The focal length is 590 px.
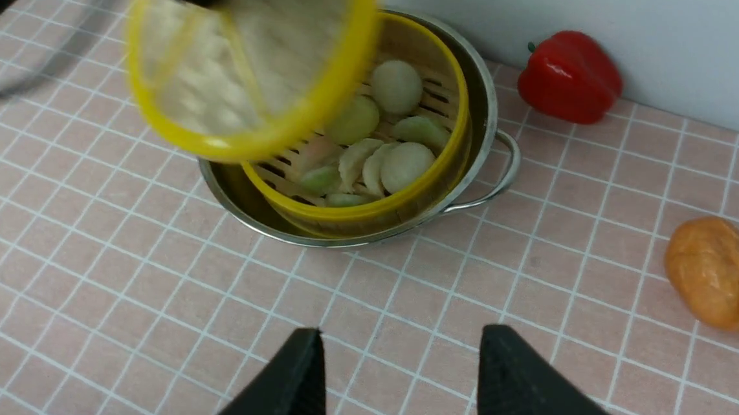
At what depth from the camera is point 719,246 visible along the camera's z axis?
1.454 ft

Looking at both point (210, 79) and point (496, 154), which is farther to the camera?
point (496, 154)

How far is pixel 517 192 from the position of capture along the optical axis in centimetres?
55.8

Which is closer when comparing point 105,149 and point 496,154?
point 496,154

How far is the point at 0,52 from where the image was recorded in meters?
0.77

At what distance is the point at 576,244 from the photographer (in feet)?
1.72

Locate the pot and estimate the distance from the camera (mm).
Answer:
(485,110), 527 mm

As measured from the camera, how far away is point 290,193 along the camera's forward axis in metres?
0.55

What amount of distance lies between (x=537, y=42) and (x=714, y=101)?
17.5 centimetres

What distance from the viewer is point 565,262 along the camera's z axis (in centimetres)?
51.6

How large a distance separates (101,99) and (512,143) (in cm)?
48.6

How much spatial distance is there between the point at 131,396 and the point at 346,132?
0.988ft

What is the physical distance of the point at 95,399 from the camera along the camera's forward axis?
0.52 metres

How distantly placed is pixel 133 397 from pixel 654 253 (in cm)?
46.9

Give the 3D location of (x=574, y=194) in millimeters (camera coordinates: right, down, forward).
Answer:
(192, -12, 547)

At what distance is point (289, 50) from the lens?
0.41 m

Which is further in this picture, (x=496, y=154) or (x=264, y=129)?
(x=496, y=154)

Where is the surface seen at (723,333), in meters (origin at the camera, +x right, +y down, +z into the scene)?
(0.283, 0.101, 0.466)
